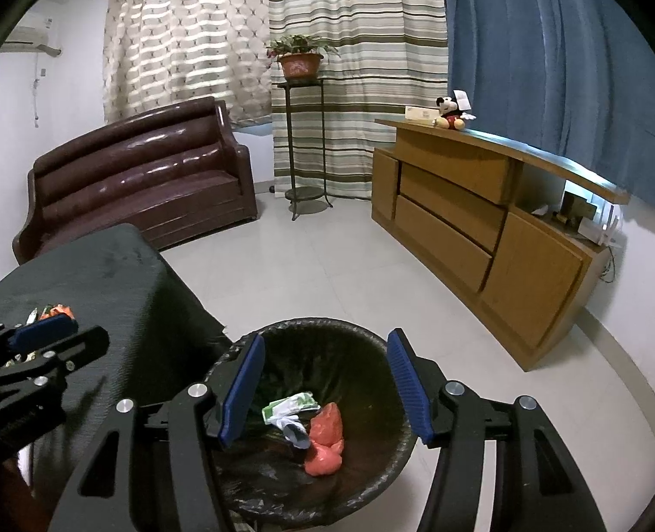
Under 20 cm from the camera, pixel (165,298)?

No.

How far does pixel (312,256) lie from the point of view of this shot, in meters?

1.376 m.

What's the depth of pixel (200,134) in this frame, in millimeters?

1721 mm.

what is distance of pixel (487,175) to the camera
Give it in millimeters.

703 mm.

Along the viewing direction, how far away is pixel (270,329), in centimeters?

31.7 cm.

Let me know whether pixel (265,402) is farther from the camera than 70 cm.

No.

